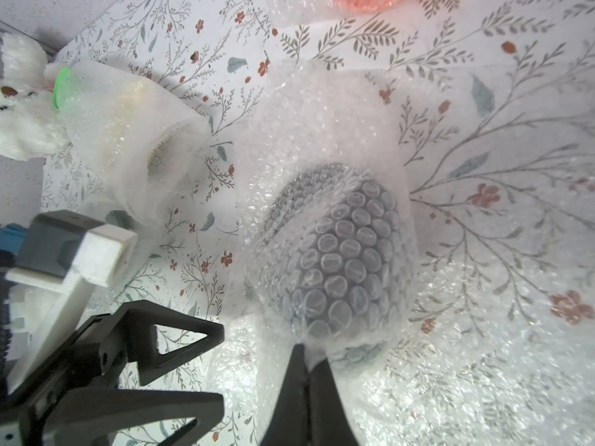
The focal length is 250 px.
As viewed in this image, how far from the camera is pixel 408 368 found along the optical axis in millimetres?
184

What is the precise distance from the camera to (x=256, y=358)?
25.5cm

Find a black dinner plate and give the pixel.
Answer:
(341,262)

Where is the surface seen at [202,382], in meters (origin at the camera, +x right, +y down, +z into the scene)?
(-0.107, 0.168, 0.291)

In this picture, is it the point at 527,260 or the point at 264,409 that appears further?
the point at 264,409

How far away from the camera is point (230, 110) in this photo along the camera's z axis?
0.297 meters

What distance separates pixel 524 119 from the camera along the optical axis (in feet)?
0.516

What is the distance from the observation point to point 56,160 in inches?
21.82

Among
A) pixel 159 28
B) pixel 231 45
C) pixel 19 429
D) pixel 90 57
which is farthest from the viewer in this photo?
pixel 90 57

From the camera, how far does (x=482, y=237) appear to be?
0.165 metres

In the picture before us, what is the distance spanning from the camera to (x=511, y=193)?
0.158 metres

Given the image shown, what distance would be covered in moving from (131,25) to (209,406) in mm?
552

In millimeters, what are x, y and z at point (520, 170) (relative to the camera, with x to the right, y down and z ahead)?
(147, -33, 157)

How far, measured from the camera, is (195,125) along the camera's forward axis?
0.328m

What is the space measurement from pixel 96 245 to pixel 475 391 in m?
0.256

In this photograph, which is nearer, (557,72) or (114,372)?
(557,72)

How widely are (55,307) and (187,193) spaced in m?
0.193

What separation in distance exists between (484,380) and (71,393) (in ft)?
0.780
